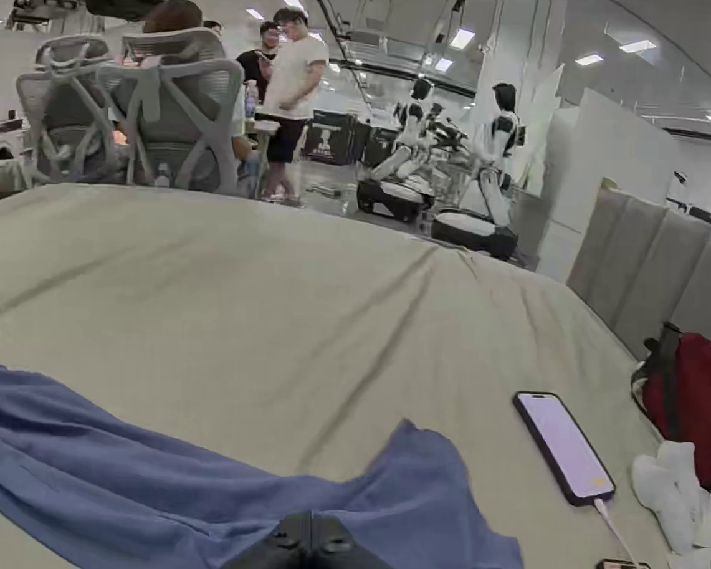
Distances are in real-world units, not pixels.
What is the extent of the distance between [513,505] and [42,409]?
40.8 centimetres

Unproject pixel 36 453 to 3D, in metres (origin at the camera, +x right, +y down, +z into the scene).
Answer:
(-0.228, 0.108, 0.161)

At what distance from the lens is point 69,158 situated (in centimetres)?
124.4

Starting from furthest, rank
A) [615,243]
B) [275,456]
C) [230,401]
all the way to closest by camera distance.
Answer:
[615,243] → [230,401] → [275,456]

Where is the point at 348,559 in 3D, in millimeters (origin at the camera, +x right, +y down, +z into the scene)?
(0, 64, 66)

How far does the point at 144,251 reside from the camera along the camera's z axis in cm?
55.0

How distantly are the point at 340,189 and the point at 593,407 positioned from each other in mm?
4419

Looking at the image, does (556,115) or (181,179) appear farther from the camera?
(556,115)

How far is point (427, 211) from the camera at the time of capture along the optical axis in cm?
389.3

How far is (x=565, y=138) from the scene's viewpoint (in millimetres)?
2661

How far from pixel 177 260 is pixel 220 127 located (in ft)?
2.444

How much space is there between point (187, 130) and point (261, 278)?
0.845 m

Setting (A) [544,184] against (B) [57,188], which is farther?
(A) [544,184]

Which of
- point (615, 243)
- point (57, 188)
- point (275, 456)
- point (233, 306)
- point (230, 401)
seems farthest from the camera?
point (57, 188)

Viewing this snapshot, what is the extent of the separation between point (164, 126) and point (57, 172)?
0.759 meters

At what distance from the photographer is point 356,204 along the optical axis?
12.920ft

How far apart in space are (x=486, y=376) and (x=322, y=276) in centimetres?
30.6

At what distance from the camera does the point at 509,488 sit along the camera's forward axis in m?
0.265

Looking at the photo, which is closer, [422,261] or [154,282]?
[154,282]

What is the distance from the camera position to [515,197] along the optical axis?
336.8 centimetres

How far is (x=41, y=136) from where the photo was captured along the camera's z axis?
1.152 metres

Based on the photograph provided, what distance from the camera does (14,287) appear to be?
0.363 metres

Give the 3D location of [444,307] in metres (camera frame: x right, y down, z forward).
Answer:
(0.150, 0.035, 0.588)
